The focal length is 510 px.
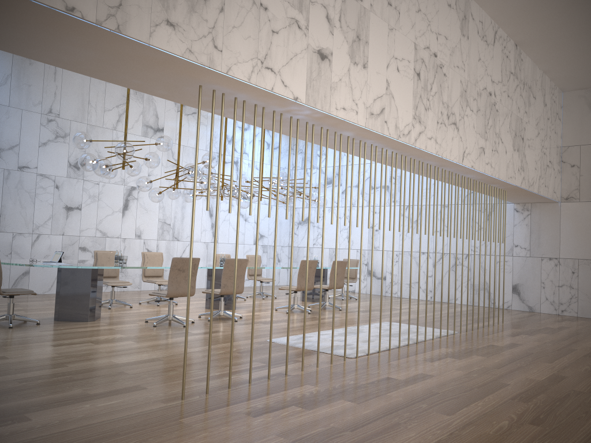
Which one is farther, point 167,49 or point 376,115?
point 376,115

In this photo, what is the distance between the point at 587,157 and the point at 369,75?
800cm

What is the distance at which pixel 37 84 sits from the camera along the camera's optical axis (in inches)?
416

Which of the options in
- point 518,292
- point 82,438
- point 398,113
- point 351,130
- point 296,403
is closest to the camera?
point 82,438

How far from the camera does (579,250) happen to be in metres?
11.1

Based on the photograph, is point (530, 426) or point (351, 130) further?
point (351, 130)

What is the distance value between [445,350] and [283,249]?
10202 mm

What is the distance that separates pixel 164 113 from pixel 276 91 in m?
9.33

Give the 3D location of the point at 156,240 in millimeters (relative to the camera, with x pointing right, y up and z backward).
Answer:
(-3464, -468, -12772)

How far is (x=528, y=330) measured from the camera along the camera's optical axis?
865cm

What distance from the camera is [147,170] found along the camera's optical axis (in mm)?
12566

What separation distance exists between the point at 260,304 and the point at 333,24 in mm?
6897

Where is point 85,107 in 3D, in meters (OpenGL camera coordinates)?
(-4.66, 2.53, -11.37)

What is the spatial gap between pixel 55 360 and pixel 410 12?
215 inches

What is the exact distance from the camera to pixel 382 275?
20.2ft

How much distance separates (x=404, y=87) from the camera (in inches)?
237

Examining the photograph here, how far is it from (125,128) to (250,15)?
15.6ft

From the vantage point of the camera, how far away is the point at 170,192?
941 centimetres

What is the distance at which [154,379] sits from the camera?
14.6 ft

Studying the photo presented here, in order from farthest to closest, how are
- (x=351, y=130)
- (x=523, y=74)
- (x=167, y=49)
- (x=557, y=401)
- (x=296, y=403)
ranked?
(x=523, y=74) → (x=351, y=130) → (x=557, y=401) → (x=296, y=403) → (x=167, y=49)

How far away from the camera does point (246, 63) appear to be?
406cm

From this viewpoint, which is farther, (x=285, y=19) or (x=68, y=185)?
(x=68, y=185)

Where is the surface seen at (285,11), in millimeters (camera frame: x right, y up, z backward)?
(-87, 1812, -4407)
